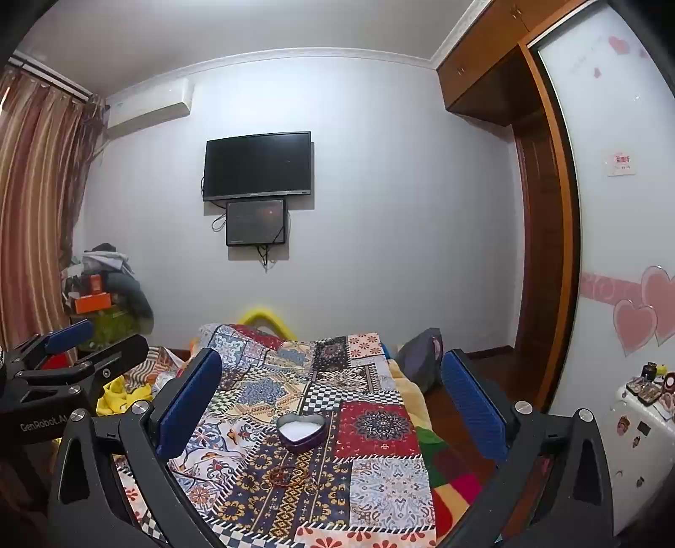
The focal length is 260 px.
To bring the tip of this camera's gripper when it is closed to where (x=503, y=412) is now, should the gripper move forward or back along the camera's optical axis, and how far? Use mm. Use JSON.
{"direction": "back", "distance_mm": 61}

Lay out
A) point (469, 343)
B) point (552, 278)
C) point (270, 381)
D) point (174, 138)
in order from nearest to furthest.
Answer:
point (270, 381) < point (552, 278) < point (174, 138) < point (469, 343)

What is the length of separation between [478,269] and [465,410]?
2.043 metres

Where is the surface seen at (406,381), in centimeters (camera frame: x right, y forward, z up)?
(25.4, 77.9, -33.6)

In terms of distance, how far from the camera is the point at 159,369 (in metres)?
0.992

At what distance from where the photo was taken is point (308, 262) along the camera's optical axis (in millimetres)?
1717

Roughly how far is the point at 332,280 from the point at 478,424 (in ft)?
5.459

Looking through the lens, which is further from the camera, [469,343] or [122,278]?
[469,343]

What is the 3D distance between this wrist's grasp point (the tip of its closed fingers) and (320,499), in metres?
0.328

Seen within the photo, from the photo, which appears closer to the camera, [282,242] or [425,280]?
[282,242]

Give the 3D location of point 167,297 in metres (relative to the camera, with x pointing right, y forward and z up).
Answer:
(-1.203, 1.677, -0.142)

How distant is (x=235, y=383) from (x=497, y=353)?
2.169m

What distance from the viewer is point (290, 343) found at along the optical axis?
1.099 metres

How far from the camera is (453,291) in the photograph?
5.937 ft

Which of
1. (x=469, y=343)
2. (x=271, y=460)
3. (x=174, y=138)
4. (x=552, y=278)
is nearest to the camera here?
(x=271, y=460)

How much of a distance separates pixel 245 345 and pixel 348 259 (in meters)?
1.003

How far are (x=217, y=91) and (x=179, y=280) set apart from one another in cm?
149.7

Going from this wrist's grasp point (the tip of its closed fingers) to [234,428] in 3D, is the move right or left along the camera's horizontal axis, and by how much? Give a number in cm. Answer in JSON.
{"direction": "left", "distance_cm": 19.5}

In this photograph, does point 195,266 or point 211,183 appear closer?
point 211,183

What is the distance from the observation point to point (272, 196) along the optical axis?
160.2 cm

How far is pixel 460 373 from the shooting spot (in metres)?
0.099

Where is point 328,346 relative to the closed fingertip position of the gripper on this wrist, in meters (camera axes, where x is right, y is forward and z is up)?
(-0.002, 0.923, -0.244)

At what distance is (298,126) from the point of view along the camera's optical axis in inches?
62.61

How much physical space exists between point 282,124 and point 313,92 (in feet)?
1.168

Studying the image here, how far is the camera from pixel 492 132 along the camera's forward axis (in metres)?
1.663

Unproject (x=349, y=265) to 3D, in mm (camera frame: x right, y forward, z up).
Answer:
(140, 1735, 87)

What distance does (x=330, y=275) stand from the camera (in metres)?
1.736
